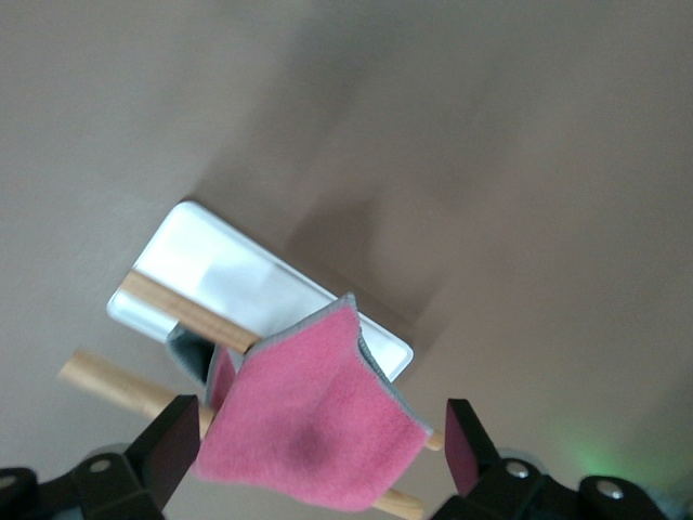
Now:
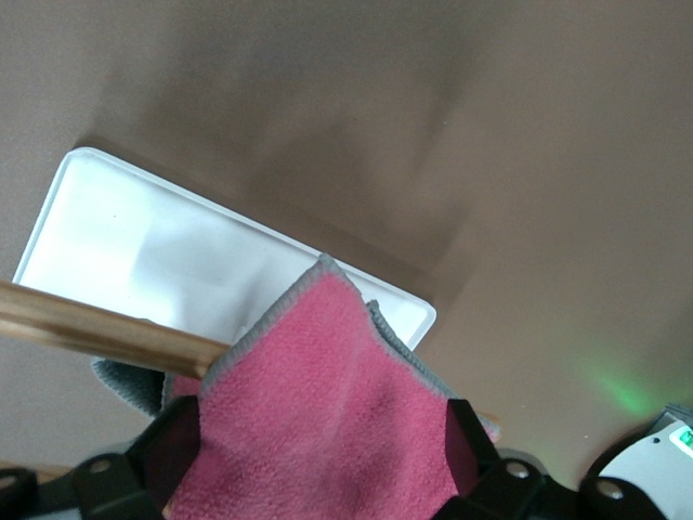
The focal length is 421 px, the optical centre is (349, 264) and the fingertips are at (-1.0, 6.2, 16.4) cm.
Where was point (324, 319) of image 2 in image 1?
[336, 334]
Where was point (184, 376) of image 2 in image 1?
[230, 349]
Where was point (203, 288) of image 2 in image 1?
[242, 304]
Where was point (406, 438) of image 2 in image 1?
[366, 424]
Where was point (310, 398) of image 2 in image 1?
[310, 378]
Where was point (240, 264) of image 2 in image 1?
[272, 294]
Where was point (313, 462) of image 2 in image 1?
[299, 418]
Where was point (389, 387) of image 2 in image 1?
[359, 386]
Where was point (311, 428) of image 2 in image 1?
[303, 396]
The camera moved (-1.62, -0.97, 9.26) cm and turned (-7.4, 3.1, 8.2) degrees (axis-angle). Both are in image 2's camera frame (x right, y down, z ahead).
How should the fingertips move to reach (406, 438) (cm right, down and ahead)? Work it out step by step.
In image 1: (366, 424)
Lens distortion: small
With the camera's turn undone = (366, 424) rotated by (7.4, -3.1, -8.2) degrees = (361, 362)
Shift in y = 362 - 438 = -76 px
Pixels from centre = 362 - 264 = 98 px
Depth = (focal length · move down - pixels from centre · move ahead) / shift = (421 · (-0.97) - 98 · 9.26) / (-76) = (-408.37 - 907.48) / (-76) = -1315.85 / (-76) = 17.3 cm
Right of the camera = (x - centre x) · depth / focal length = (406 - 349) · 17.3 / 421 = 2.3 cm
Down from the camera = (y - centre y) · depth / focal length = (438 - 264) · 17.3 / 421 = 7.2 cm
Offset = (right, down, depth) - fingertips = (2.3, 7.2, 17.3) - (-1.0, 6.2, 16.4) = (3.3, 1.0, 0.9) cm
Would closing now pinch that exact spot? maybe
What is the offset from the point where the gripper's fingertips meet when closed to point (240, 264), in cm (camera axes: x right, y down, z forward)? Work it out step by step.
In image 1: (272, 294)
Lens distortion: small
With the camera's turn undone = (272, 294) rotated by (7.4, -3.1, -8.2) degrees = (250, 252)
Shift in y = 252 - 264 = -12 px
Pixels from centre = 252 - 264 = -12 px
Depth = (focal length · move down - pixels from centre · move ahead) / shift = (421 · (-0.97) - (-12) · 9.26) / (-12) = (-408.37 - (-111.12)) / (-12) = -297.25 / (-12) = 24.8 cm
Right of the camera = (x - centre x) · depth / focal length = (240 - 349) · 24.8 / 421 = -6.4 cm
Down from the camera = (y - centre y) · depth / focal length = (264 - 264) · 24.8 / 421 = 0.0 cm
Offset = (right, down, depth) - fingertips = (-6.4, 0.0, 24.8) - (-1.0, 6.2, 16.4) = (-5.4, -6.2, 8.4) cm
Would closing now pinch that exact spot? no
